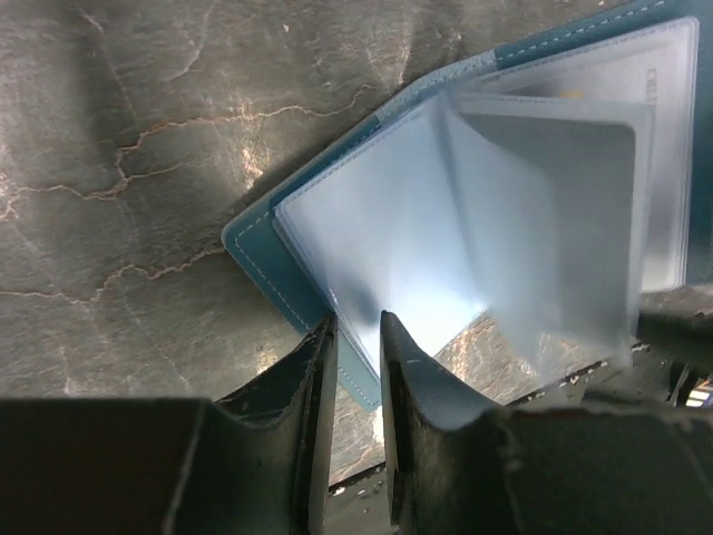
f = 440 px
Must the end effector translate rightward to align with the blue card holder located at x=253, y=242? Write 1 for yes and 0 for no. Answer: 0
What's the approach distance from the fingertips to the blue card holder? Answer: ~0.6 centimetres
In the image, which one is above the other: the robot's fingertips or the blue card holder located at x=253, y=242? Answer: the blue card holder located at x=253, y=242
